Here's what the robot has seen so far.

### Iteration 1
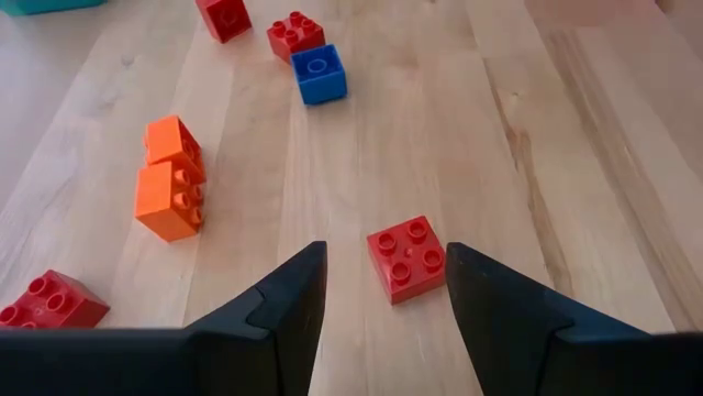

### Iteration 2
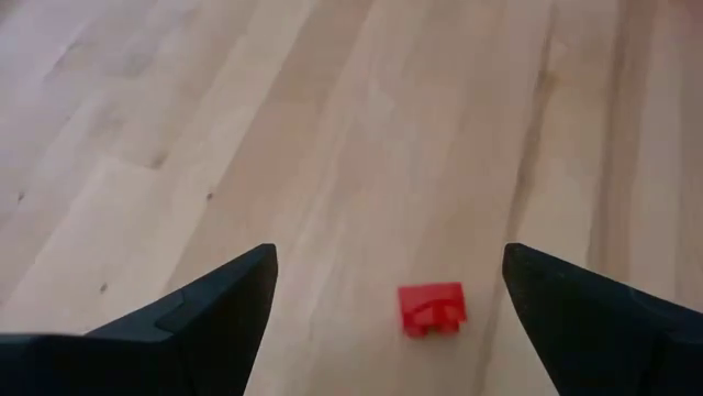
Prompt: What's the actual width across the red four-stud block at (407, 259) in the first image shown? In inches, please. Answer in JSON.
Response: {"value_in": 1.3}

